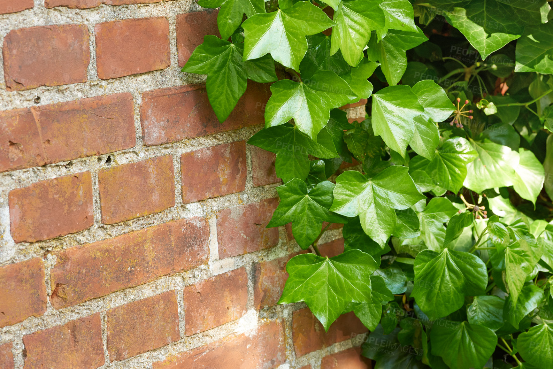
So how far away from us is the weathered brick @ (127, 260) in this picture (cm)?
62.6 cm, roughly.
Pick the farther one: the surface at (236, 221) or the surface at (102, 37).
The surface at (236, 221) is more distant.
Give me the depth of the plant stem @ (317, 239). Answer in cm.
Somewhere near 70.7 cm.
What's the distance from my viewpoint to the green ivy leaf @ (328, 282) (cm)?
Looks like 67.3 cm.
Could you estimate how far the surface at (176, 130) is from the camera (cm)?
Around 63.7 cm.
Is it more than 100 cm from the camera to the surface at (132, 98)? True or false?
False.
